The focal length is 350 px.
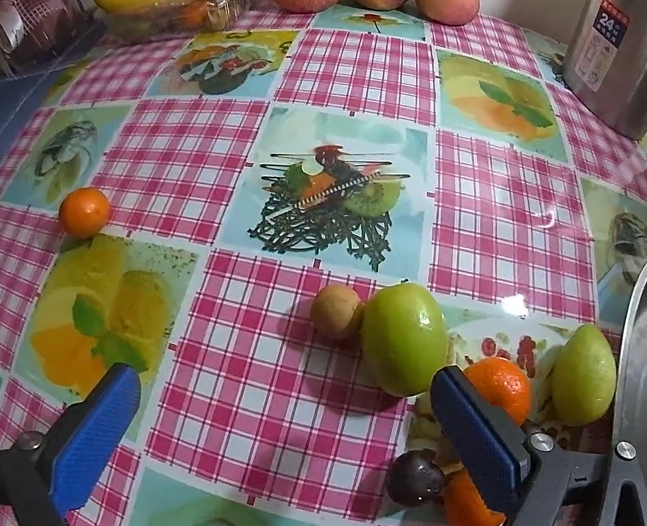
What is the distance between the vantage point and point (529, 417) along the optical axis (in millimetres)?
154

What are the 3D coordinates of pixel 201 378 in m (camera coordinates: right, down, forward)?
(-0.062, 0.060, 0.165)

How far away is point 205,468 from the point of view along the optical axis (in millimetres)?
145

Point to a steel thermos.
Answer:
(642, 21)

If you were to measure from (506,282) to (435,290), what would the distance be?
0.046 metres

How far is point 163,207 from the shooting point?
20.8 centimetres

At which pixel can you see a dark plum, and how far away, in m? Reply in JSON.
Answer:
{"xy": [414, 479], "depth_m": 0.129}

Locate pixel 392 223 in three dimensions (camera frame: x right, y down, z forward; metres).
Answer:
(0.040, -0.023, 0.201)

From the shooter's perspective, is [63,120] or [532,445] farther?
[63,120]

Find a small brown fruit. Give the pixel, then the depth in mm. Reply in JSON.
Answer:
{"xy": [335, 311], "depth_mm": 158}

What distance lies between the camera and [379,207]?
0.205 m

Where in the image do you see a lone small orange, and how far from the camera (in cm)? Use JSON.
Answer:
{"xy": [84, 211], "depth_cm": 18.0}

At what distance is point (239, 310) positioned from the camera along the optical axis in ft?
0.593

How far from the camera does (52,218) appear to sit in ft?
0.684

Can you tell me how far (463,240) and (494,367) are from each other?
0.082 meters

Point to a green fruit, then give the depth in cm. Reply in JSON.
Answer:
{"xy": [403, 338], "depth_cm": 13.9}

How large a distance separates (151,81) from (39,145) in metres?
0.133

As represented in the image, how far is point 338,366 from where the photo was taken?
169 mm

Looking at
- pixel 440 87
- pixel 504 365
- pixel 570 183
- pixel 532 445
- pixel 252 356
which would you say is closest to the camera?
pixel 532 445

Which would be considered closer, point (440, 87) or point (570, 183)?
point (570, 183)

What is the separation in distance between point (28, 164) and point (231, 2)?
26.0 cm

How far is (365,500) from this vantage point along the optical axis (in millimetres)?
140
